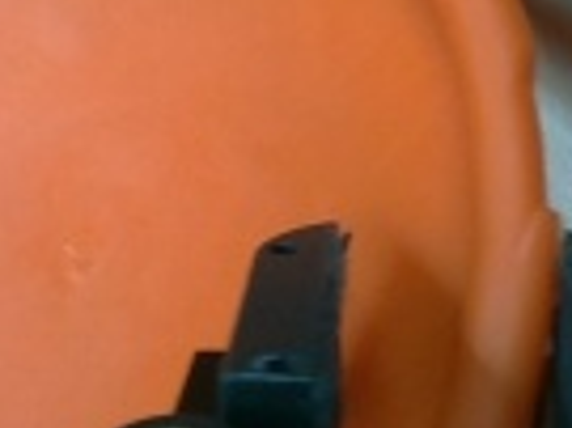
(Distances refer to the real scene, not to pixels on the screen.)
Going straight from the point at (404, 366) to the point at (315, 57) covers 4 cm.
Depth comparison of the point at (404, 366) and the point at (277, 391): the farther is the point at (404, 366).
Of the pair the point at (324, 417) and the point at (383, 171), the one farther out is the point at (383, 171).
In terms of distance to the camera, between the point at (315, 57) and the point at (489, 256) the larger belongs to the point at (315, 57).
